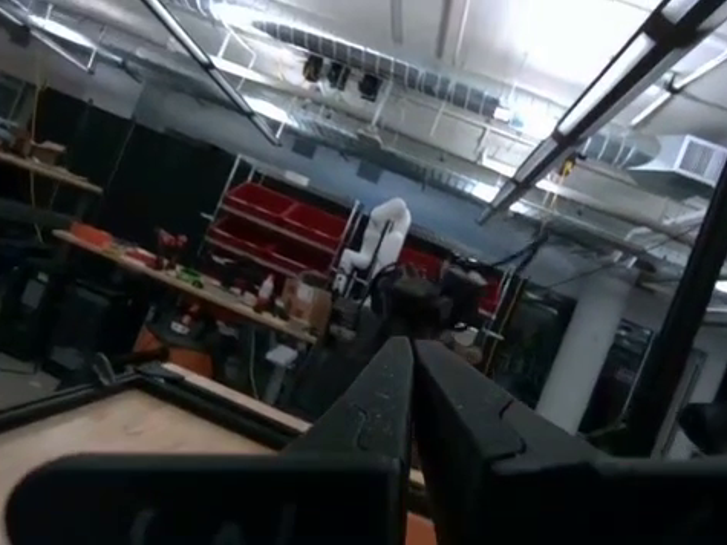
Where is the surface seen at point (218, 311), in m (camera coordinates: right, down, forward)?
(-0.930, 0.250, 3.184)

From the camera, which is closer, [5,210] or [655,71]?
[655,71]

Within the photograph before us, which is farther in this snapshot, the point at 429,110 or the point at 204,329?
the point at 429,110

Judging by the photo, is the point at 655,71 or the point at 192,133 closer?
the point at 655,71

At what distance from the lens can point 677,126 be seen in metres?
3.44

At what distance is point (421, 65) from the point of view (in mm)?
3567

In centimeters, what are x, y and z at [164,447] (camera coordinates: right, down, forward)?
(-25.3, 22.3, 62.8)

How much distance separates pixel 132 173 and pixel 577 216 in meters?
4.07

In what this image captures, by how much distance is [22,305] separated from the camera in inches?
115.38

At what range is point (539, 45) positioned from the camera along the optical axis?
10.308 ft

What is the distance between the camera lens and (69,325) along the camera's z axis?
2.92 m

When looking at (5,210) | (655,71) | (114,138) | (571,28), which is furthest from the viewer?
(114,138)

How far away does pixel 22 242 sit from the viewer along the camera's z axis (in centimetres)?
365.7

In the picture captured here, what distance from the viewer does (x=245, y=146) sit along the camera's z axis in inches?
192.64

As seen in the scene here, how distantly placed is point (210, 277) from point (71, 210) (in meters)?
1.46

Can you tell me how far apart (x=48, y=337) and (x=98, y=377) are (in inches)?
105.18

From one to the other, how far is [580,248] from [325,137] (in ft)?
9.26

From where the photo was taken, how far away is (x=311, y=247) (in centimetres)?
391.4

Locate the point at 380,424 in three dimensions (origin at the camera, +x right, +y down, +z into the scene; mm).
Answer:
(2, 21, 67)

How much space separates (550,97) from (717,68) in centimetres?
104.6

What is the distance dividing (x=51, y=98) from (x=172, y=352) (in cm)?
292.1

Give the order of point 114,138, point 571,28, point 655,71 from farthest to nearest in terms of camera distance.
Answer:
point 114,138
point 571,28
point 655,71

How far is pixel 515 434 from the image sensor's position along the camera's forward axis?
0.06 m
